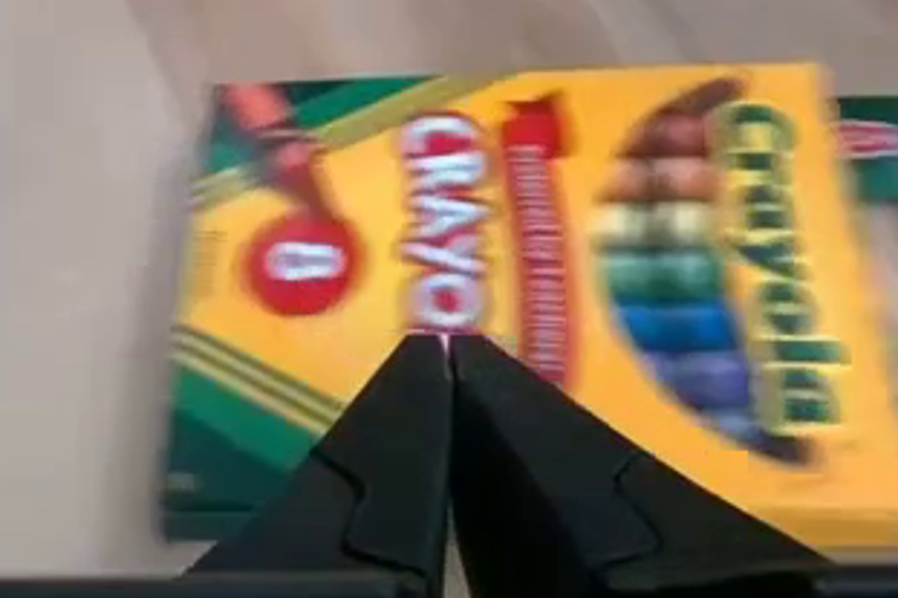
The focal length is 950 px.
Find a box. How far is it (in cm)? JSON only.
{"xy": [593, 215], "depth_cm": 13.6}
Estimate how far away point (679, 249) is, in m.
0.13
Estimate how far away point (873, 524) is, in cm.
11.3
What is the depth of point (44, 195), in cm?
16.2
